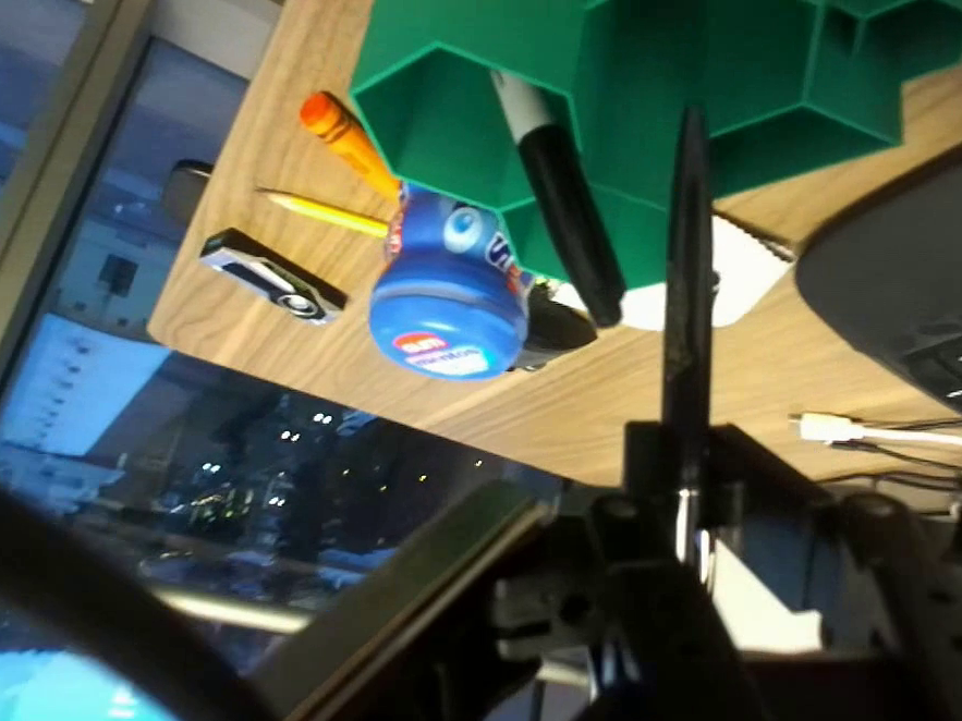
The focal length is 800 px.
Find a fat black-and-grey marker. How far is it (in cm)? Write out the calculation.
Location: (568, 218)
Edges: (537, 206), (587, 187)
Size in the image = √((587 - 537)² + (206 - 187)²) = 53 px
True size ≈ 1.3 cm
Distance = focal length · true size / size in the image = 800 · 1.3 / 53 = 19.6 cm
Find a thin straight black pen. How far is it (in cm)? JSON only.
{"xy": [689, 283], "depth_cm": 15.2}
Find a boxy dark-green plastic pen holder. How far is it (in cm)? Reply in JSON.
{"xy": [625, 126], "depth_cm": 20.6}
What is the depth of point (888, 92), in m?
0.203
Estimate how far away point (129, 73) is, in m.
1.230
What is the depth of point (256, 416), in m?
1.398
